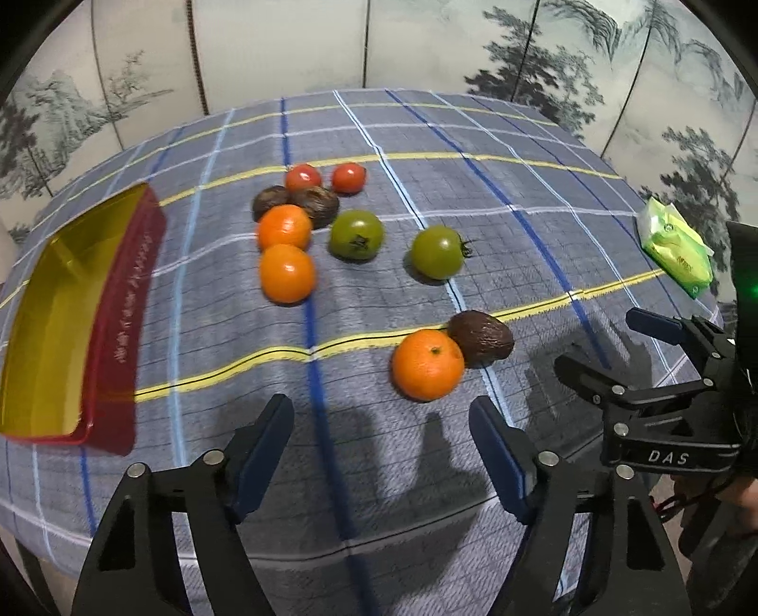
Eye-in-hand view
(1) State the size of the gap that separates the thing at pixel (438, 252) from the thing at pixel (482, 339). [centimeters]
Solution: Approx. 3.5 cm.
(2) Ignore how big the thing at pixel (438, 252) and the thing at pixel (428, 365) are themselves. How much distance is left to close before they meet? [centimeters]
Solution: Approx. 4.9 cm.
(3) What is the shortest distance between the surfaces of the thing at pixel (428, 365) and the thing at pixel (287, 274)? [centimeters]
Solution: Approx. 6.5 cm.
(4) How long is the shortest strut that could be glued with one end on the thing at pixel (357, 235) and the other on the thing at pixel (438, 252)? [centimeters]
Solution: Approx. 2.1 cm.
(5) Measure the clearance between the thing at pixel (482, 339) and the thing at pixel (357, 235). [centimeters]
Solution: Approx. 7.0 cm.
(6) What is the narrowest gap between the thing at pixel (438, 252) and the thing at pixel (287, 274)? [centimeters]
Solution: Approx. 6.3 cm.
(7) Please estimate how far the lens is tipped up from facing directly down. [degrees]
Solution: Approx. 33°.
